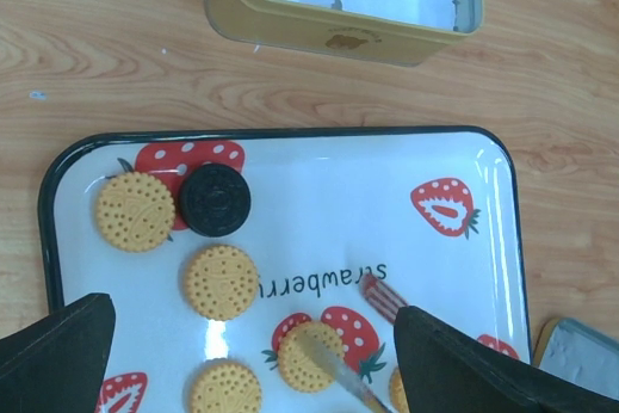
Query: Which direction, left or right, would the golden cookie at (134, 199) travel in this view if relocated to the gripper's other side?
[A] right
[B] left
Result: A
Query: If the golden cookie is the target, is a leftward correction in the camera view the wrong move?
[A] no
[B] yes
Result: A
